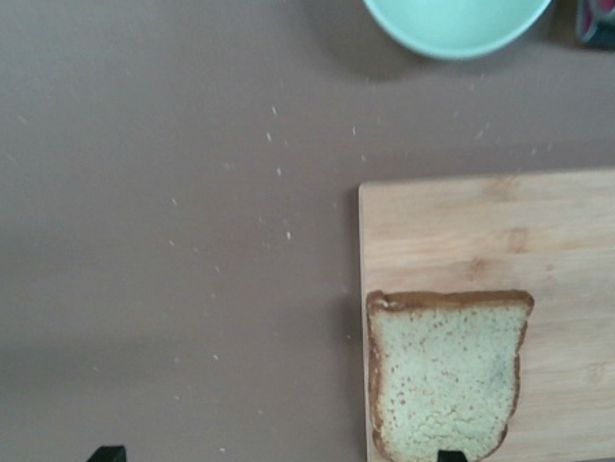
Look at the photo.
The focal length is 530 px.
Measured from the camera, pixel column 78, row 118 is 350mm away.
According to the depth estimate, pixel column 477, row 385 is 382mm from the camera.
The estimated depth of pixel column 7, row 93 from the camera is 345mm.
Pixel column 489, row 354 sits 374mm from the camera.
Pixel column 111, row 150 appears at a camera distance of 355mm.
